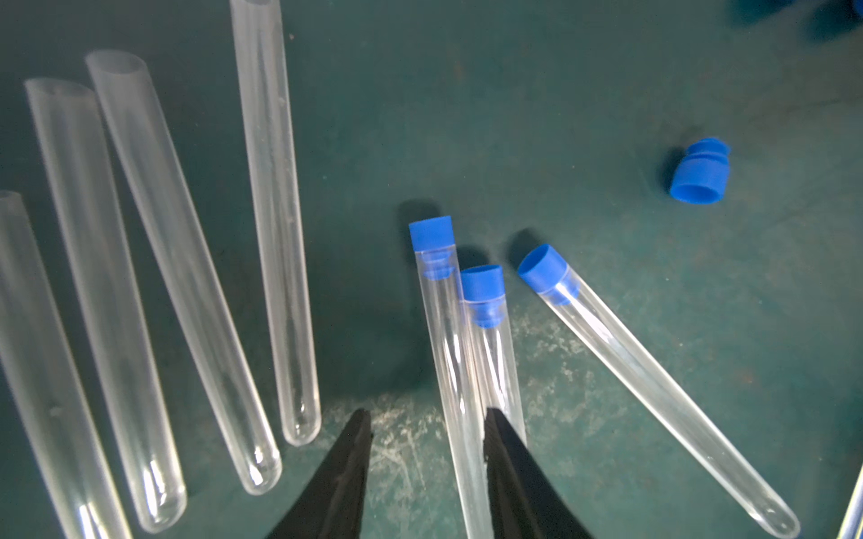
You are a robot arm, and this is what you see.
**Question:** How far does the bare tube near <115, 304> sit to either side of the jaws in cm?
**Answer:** left: 11.3

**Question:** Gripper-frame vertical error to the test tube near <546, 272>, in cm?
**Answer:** up: 3.7

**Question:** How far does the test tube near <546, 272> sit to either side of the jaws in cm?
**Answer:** right: 4.2

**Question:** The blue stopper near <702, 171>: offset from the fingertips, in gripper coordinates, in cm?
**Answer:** right: 10.0, then up: 6.6, then forward: 4.9

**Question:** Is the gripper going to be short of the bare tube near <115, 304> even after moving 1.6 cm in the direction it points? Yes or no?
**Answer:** yes

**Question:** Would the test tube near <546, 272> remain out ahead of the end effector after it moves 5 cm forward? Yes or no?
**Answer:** no

